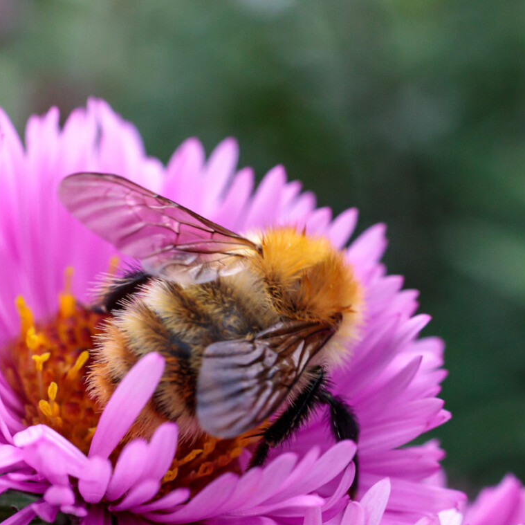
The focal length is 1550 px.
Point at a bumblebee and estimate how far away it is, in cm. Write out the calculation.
Pixel: (218, 319)
Edges: (59, 196), (356, 422)
Size in the image = sqrt((356 - 59)^2 + (422 - 196)^2) = 373 px
Actual size ≈ 1.9 cm
Depth = focal length * actual size / size in the image = 1550 * 1.9 / 373 = 7.9 cm
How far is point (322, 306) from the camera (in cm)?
8.1
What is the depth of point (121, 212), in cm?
8.4
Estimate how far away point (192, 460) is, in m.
0.079
